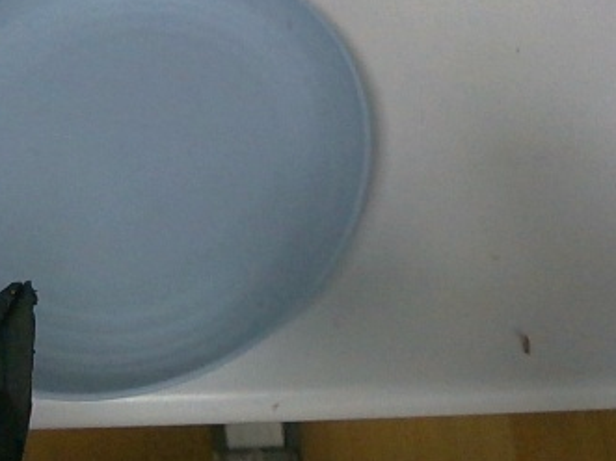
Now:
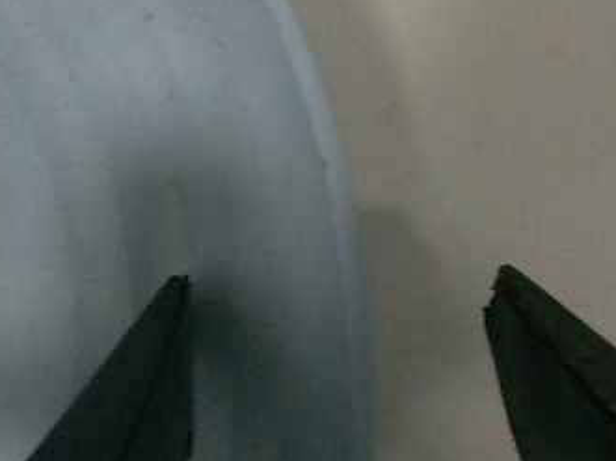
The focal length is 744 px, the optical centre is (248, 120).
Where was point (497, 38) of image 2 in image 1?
[416, 76]
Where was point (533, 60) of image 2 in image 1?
[429, 81]
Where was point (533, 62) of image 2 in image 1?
[429, 82]
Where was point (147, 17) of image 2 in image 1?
[305, 69]
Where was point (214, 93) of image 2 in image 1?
[328, 84]
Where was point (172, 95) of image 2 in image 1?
[314, 88]
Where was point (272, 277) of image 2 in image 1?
[349, 126]
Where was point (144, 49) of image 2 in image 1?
[304, 78]
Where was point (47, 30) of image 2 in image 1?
[273, 76]
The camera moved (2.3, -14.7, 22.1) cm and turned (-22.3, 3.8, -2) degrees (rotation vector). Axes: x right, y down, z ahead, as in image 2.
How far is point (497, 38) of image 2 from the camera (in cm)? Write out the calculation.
Match in image 1: (416, 76)
Lens distortion: small
With the camera's turn undone = (416, 76) rotated by (22.3, -3.8, 2) degrees = (386, -229)
Disparity in y = -229 - 38 = -267 px
Pixels from centre = -229 - 120 = -349 px
Depth = (focal length * move down - pixels from centre * move ahead) / disparity = (744 * (-14.7) - (-349) * 22.1) / (-267) = (-10936.8 - (-7712.9)) / (-267) = -3223.9 / (-267) = 12.1 cm
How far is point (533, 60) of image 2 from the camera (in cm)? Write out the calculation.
Match in image 1: (429, 81)
Lens distortion: small
With the camera's turn undone = (429, 81) rotated by (22.3, -3.8, 2) degrees = (399, -222)
Disparity in y = -222 - 60 = -282 px
Pixels from centre = -222 - 120 = -342 px
Depth = (focal length * move down - pixels from centre * move ahead) / disparity = (744 * (-14.7) - (-342) * 22.1) / (-282) = (-10936.8 - (-7558.2)) / (-282) = -3378.6 / (-282) = 12.0 cm
